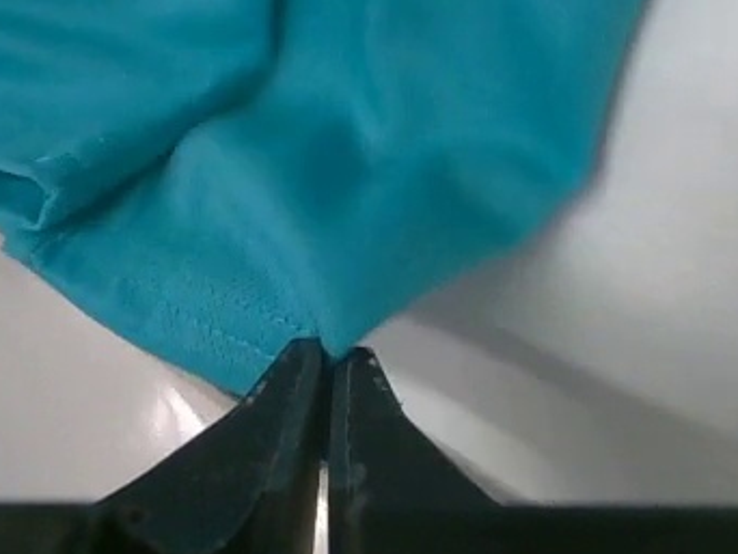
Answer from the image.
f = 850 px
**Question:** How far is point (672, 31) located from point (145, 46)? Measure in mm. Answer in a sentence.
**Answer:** The actual distance between point (672, 31) and point (145, 46) is close to 122 mm.

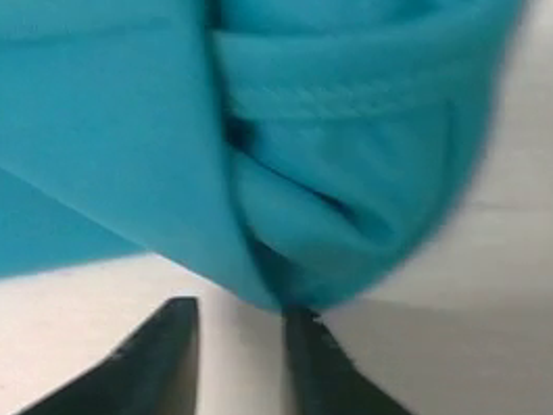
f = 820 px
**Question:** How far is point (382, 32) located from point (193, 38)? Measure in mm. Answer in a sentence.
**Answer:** The actual distance between point (382, 32) and point (193, 38) is close to 32 mm.

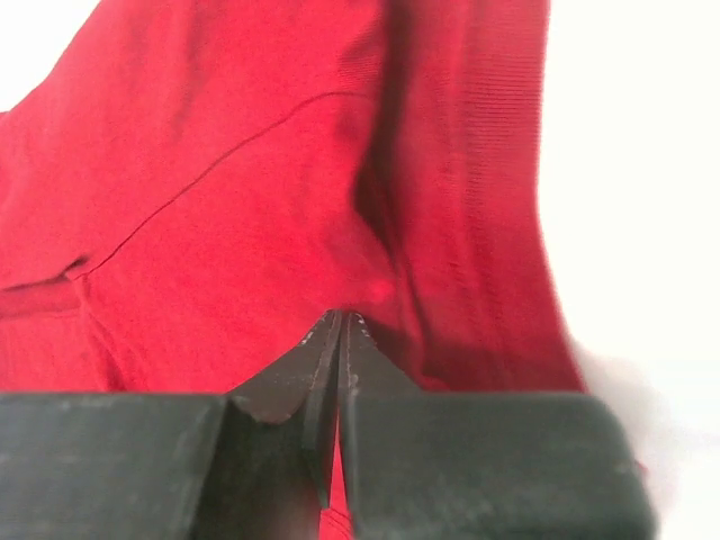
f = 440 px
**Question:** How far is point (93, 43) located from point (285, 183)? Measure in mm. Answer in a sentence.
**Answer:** The actual distance between point (93, 43) and point (285, 183) is close to 117 mm.

